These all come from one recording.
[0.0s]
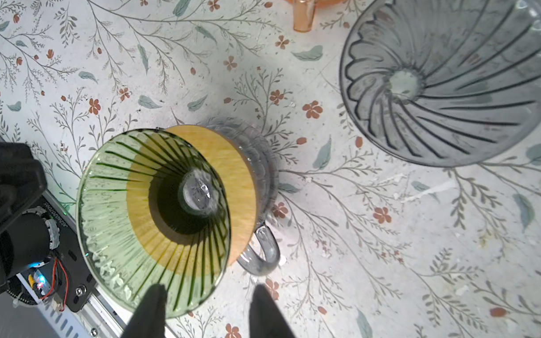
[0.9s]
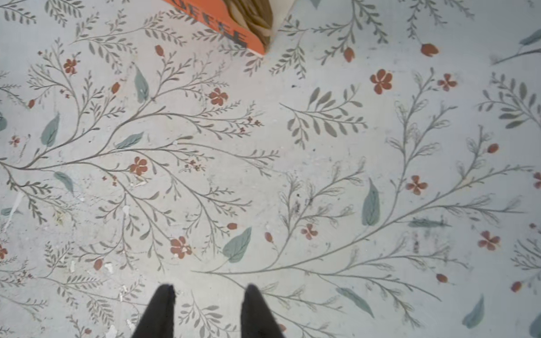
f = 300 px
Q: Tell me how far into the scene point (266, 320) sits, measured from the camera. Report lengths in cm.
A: Roughly 8.2 cm
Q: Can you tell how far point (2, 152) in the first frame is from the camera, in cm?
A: Roughly 11.2 cm
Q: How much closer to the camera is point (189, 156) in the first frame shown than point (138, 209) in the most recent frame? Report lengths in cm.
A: 6.6 cm
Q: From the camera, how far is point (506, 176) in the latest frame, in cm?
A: Roughly 26.5 cm
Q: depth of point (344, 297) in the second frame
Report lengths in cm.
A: Roughly 27.2 cm
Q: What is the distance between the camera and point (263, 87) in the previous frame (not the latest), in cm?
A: Roughly 29.6 cm
